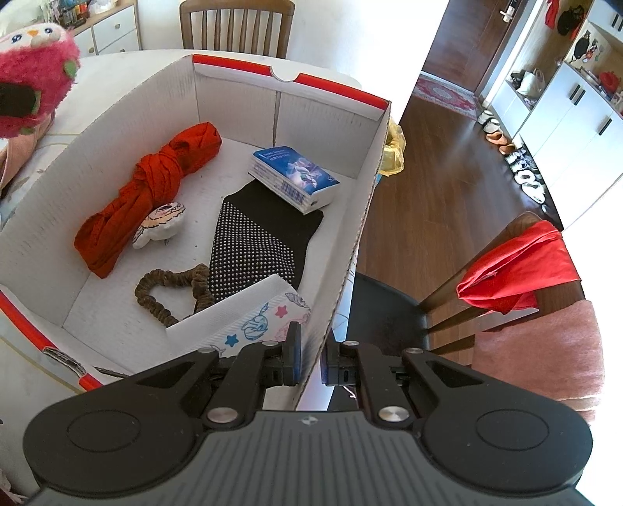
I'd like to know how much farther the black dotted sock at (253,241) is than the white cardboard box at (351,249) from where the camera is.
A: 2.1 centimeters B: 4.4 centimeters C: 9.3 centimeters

C

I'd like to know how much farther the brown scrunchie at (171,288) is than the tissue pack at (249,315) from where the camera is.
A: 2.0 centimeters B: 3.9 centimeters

B

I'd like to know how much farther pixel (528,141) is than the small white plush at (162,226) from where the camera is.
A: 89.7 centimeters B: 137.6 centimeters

B

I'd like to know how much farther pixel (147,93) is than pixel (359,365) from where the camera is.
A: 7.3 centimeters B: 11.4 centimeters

B

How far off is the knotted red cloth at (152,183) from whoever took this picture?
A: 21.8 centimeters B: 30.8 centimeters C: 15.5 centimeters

A

